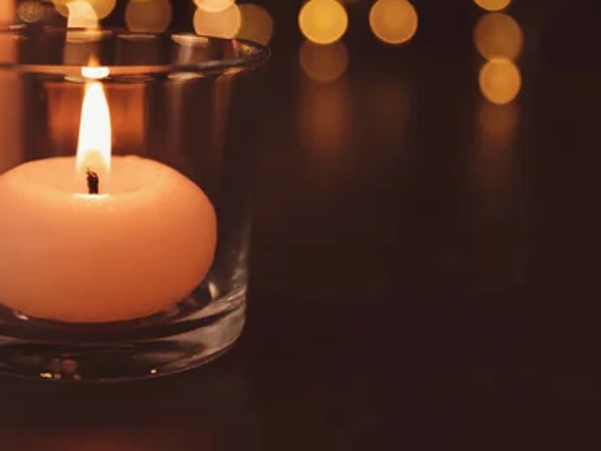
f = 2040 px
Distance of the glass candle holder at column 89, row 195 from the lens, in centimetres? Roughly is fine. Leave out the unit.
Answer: 40
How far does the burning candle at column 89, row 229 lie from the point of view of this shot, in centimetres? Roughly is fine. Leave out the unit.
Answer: 40
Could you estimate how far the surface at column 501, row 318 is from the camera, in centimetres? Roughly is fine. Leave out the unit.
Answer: 45
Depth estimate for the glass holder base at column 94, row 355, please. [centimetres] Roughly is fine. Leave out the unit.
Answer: 40
